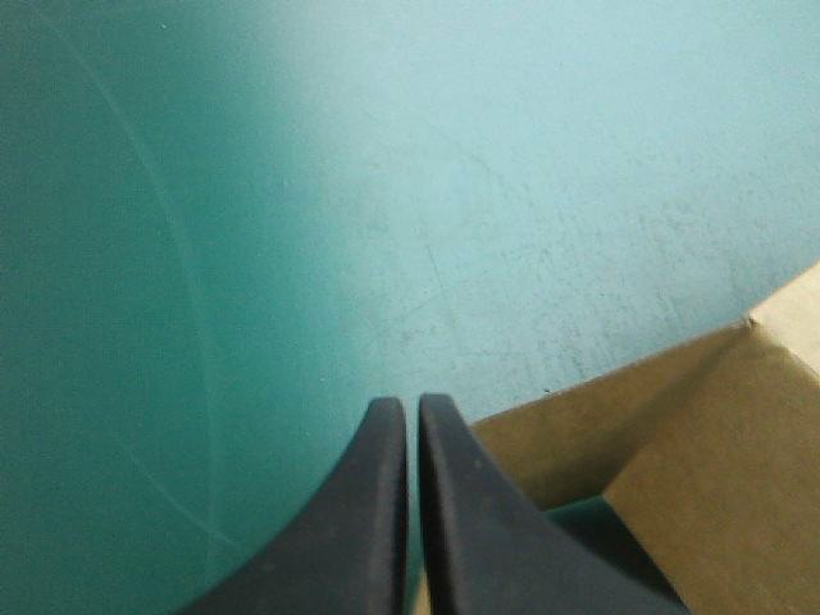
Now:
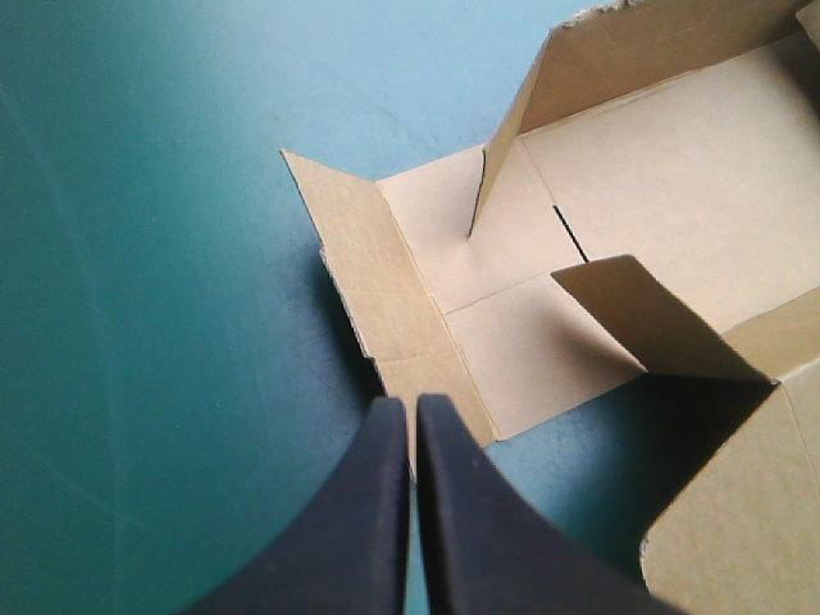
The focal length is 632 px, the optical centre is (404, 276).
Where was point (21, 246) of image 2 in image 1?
[142, 273]
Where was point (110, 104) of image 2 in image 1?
[227, 147]
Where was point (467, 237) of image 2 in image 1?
moved
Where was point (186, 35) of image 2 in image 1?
[298, 86]
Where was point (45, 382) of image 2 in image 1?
[155, 399]
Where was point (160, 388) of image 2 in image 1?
[256, 413]
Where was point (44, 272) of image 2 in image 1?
[160, 297]
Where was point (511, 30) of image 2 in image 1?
[605, 86]
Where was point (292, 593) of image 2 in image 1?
on the gripper
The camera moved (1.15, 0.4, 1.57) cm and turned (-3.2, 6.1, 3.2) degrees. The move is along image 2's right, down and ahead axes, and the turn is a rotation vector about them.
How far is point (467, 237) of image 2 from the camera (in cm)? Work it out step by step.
In image 1: it moved, so can't triangulate
Depth ≈ 38.6 cm
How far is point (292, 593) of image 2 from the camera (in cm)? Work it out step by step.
In image 1: it moves with the camera, so can't triangulate
Depth ≈ 6.1 cm
